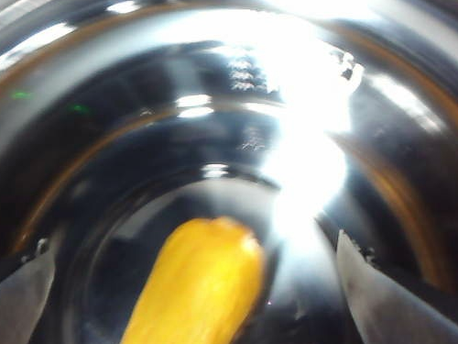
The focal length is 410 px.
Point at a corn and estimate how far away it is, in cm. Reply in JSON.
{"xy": [191, 306], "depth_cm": 15.2}
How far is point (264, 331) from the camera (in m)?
0.19
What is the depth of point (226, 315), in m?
0.15
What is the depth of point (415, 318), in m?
0.10
